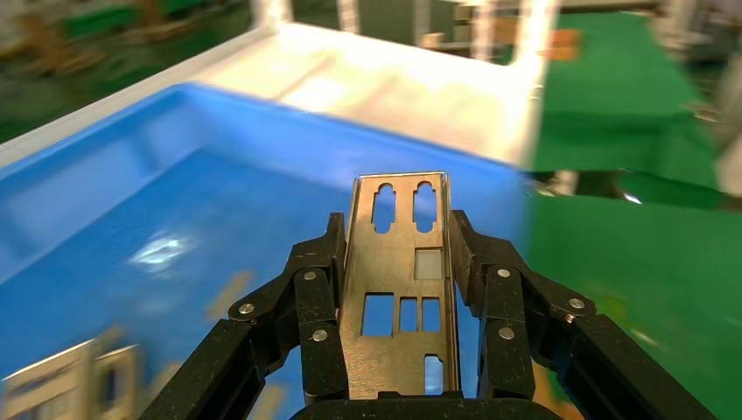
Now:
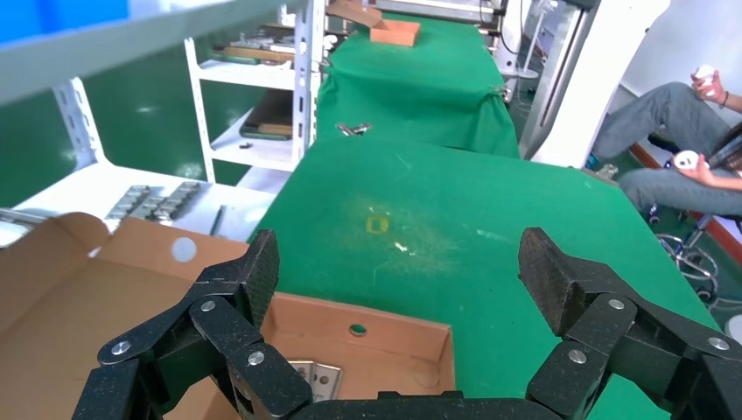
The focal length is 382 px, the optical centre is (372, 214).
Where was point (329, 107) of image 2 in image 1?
hidden
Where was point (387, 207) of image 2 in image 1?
[617, 289]
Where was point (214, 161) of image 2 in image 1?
hidden
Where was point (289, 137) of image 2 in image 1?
hidden
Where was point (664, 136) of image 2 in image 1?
out of view
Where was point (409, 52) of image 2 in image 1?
[575, 69]
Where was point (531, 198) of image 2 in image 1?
out of view
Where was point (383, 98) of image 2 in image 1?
[553, 127]
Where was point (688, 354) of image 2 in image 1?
on the gripper
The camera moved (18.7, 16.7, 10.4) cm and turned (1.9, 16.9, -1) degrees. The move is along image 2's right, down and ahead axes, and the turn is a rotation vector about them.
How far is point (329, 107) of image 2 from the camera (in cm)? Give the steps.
Match in image 1: hidden, so can't triangulate
Depth ≈ 141.9 cm
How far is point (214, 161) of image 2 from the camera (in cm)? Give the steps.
Match in image 1: hidden, so can't triangulate
Depth ≈ 194.2 cm
